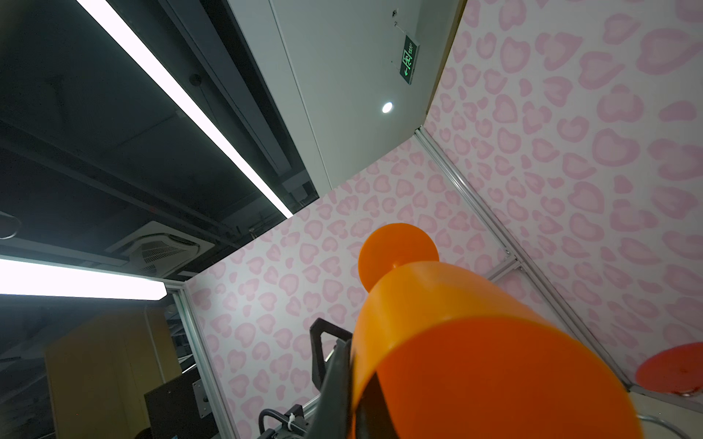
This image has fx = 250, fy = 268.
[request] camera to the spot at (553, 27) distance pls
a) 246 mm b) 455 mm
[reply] b) 455 mm
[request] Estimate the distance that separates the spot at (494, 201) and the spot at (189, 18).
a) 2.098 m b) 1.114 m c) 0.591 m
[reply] a) 2.098 m
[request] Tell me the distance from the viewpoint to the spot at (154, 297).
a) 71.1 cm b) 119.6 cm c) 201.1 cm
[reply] a) 71.1 cm
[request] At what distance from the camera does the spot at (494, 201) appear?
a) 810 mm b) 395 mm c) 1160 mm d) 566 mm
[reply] a) 810 mm
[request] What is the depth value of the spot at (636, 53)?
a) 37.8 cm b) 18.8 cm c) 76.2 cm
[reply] a) 37.8 cm
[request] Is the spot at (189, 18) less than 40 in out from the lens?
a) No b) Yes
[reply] a) No
